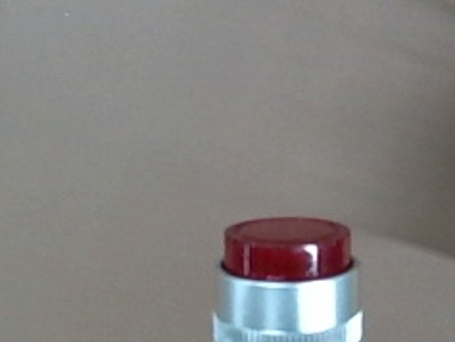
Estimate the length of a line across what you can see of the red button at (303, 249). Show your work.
Real span ≈ 2.2 cm
Edge pixels: (225, 249), (350, 249)
Span in the image = 350 - 225 = 125 px
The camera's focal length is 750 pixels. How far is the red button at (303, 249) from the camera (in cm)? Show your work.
Distance = focal length × real span / span in the image = 750 × 2.2 / 125 = 13.2 cm
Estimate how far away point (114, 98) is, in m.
0.491
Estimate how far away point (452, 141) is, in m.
0.519
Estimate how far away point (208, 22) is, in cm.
48.4
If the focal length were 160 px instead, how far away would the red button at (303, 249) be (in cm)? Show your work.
Distance = focal length × real span / span in the image = 160 × 2.2 / 125 = 2.8 cm
